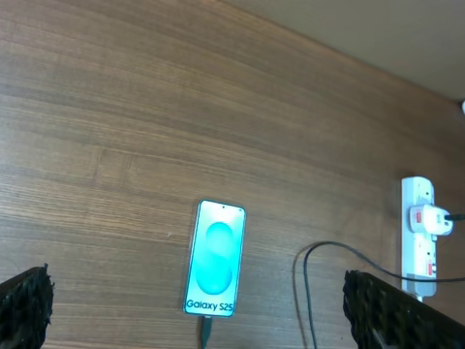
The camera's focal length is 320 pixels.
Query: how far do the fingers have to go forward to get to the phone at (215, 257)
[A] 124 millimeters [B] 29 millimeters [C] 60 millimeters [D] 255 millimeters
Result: D
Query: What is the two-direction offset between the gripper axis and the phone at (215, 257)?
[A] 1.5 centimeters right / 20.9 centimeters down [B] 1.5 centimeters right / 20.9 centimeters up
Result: A
